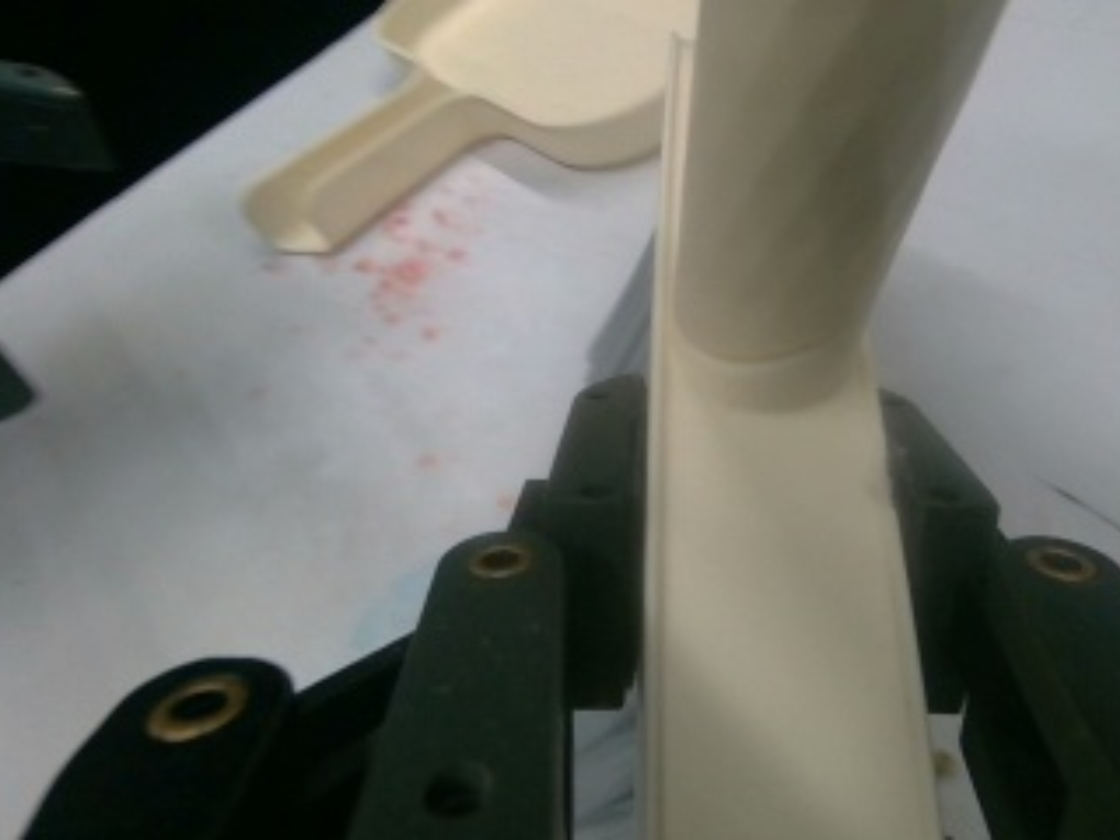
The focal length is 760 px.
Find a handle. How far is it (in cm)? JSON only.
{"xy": [309, 204], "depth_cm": 24.9}
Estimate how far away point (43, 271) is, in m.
0.312
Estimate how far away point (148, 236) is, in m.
0.303
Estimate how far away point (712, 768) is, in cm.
6.8
